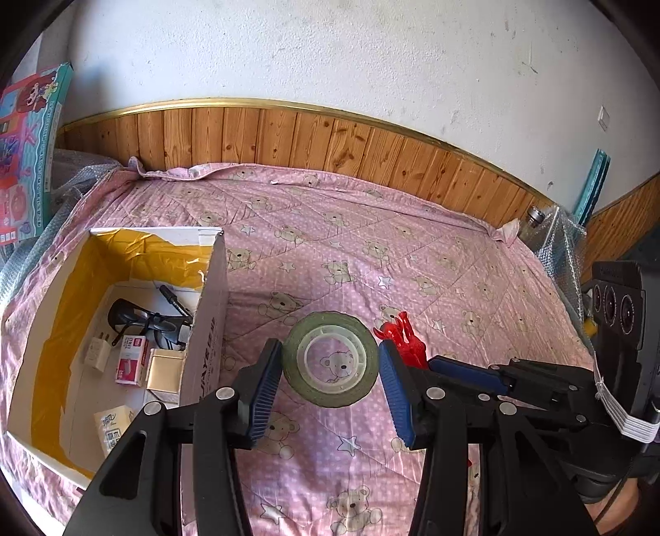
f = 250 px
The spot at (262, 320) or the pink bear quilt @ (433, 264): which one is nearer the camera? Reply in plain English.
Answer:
The spot at (262, 320), I think.
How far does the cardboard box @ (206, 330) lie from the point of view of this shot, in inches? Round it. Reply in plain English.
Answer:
Close to 9 in.
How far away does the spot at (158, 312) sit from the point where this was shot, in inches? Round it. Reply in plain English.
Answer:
It's roughly 12 in from the lens.
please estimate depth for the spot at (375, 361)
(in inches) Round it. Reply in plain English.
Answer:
Approximately 5 in.
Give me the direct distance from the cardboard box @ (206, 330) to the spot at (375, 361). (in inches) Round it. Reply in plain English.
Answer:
Close to 7 in.
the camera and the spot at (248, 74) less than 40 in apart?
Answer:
Yes.
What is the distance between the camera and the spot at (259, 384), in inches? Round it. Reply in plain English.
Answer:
Its depth is about 3 in.
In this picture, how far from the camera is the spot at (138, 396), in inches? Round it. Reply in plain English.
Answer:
Roughly 9 in from the viewpoint.
